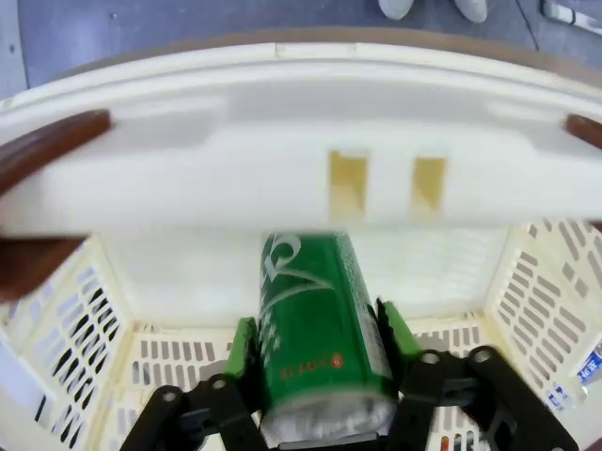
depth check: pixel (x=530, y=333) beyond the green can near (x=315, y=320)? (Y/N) Y.
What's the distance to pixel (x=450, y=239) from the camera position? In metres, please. About 0.266 m.
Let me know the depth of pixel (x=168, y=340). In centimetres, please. About 30.6 cm.
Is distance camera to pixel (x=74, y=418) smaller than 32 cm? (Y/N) Y.
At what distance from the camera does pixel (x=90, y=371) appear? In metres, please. About 0.227 m.
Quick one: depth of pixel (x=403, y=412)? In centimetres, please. About 7.9 cm.
